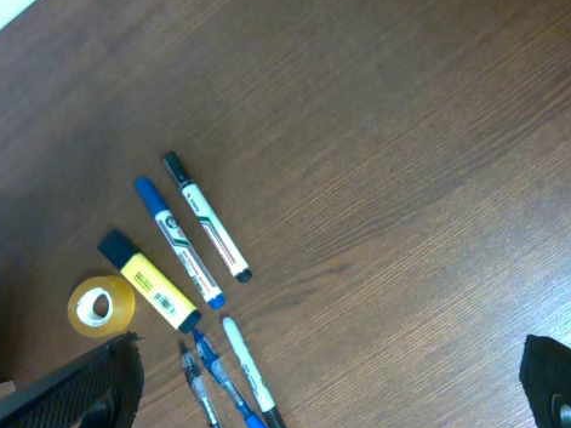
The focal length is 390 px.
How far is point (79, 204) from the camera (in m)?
0.386
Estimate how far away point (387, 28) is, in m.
0.357
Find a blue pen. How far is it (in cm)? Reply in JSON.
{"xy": [209, 358], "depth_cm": 34.9}
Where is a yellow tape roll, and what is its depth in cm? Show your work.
Pixel: (109, 286)
Opposite edges: (68, 306), (133, 306)
Apparent size = 133 - 68 = 65 px
Physical size ≈ 5.9 cm
Depth = focal length × physical size / apparent size = 390 × 5.9 / 65 = 35.4 cm
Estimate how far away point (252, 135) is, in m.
0.366
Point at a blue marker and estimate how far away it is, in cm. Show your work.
Pixel: (198, 272)
Opposite edges: (138, 178), (220, 306)
Apparent size = √((220 - 138)² + (306 - 178)²) = 152 px
Physical size ≈ 14.2 cm
Depth = focal length × physical size / apparent size = 390 × 14.2 / 152 = 36.4 cm
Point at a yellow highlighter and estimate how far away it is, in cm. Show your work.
Pixel: (165, 297)
Opposite edges: (104, 237), (193, 325)
Apparent size = √((193 - 104)² + (325 - 237)²) = 125 px
Physical size ≈ 11.6 cm
Depth = focal length × physical size / apparent size = 390 × 11.6 / 125 = 36.2 cm
